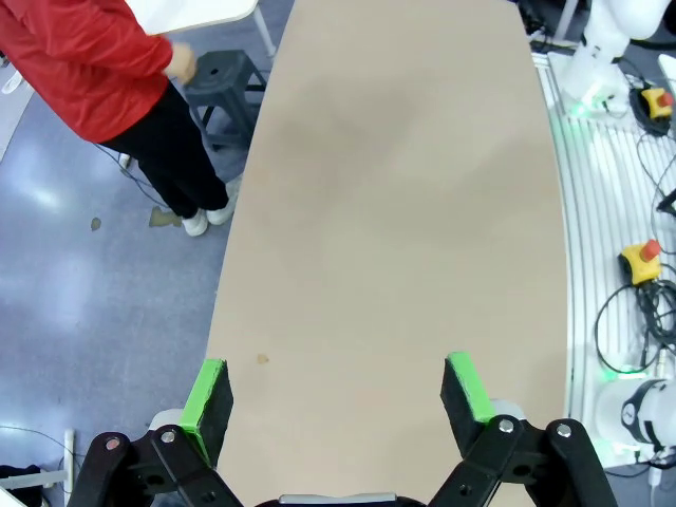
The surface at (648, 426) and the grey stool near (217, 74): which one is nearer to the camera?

The surface at (648, 426) sits closer.

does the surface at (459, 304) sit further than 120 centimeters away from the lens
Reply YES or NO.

NO

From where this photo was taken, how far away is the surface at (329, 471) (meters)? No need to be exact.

Approximately 0.53 meters.

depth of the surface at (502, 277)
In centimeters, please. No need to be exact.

Close to 59 centimeters.

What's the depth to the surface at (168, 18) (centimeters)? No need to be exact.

96 centimeters.

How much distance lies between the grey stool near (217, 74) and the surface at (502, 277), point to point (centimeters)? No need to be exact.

roughly 141 centimeters

